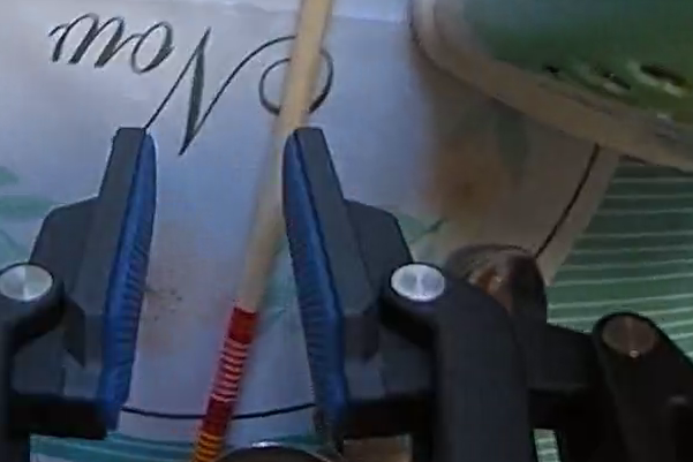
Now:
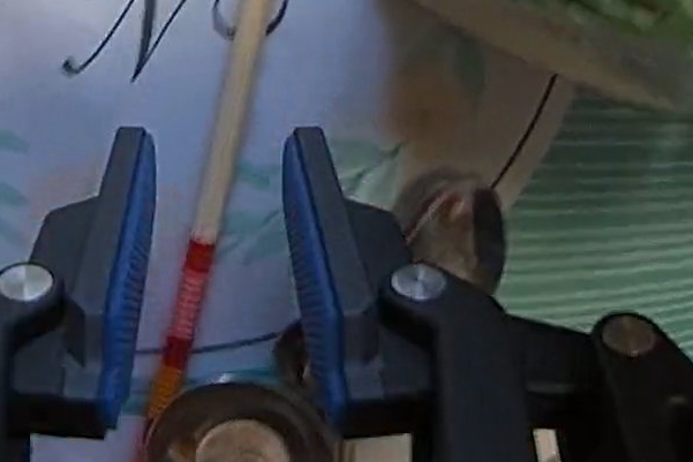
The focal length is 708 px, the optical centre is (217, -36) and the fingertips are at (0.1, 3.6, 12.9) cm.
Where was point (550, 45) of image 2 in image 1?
[590, 118]
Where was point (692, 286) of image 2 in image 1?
out of view
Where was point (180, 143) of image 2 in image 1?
[225, 213]
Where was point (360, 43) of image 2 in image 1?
[403, 119]
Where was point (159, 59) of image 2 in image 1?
[206, 134]
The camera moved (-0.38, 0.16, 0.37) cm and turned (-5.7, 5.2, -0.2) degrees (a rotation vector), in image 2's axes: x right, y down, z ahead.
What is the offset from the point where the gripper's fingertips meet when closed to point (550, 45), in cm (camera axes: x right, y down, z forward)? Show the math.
Match in image 1: (590, 118)
Lens distortion: too large to triangulate
Depth ≈ 12.7 cm
Right of the camera ≈ 6.5 cm
Down from the camera ≈ 1.6 cm
Offset = (right, down, depth) - fingertips = (6.5, 1.6, 12.7) - (0.1, 3.6, 12.9) = (6.4, -2.0, -0.2) cm
Is that point where the fingertips would close? no
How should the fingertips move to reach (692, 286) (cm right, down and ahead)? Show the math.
Match in image 1: out of view, so can't triangulate
Depth ≈ 14.3 cm
Right of the camera ≈ 12.7 cm
Down from the camera ≈ 8.6 cm
Offset = (right, down, depth) - fingertips = (12.7, 8.6, 14.3) - (0.1, 3.6, 12.9) = (12.6, 5.0, 1.4) cm
Is that point where the fingertips would close? no
